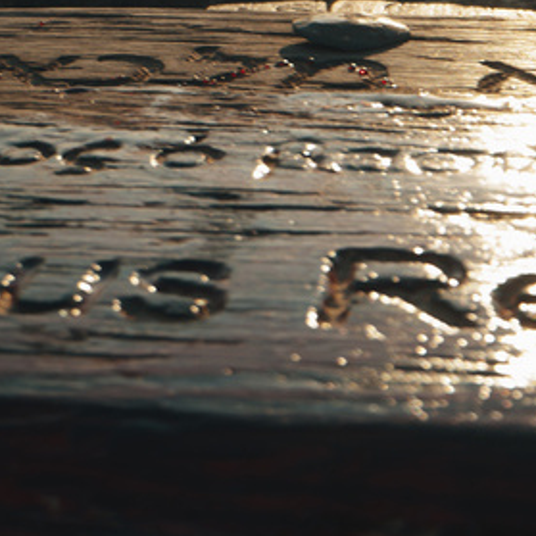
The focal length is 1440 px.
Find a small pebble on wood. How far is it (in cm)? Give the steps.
Location: (352, 31)
Edges: (294, 27), (410, 35)
Apparent size = √((410 − 294)² + (35 − 27)²) = 116 px
Real size ≈ 3.4 cm
Depth = focal length × real size / apparent size = 1440 × 3.4 / 116 = 42.2 cm
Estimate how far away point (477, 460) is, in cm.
22.5
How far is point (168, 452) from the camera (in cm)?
22.7
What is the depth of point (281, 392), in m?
0.234
